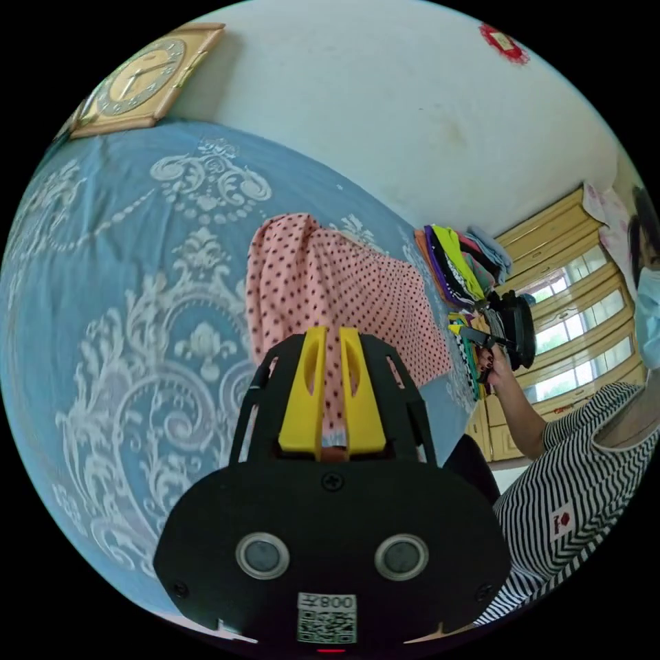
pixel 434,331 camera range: 67.8cm.
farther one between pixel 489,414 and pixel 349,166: Pixel 489,414.
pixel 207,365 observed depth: 22.5cm.
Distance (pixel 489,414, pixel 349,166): 264.0cm.
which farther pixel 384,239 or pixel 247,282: Pixel 384,239.
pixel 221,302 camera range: 26.6cm.
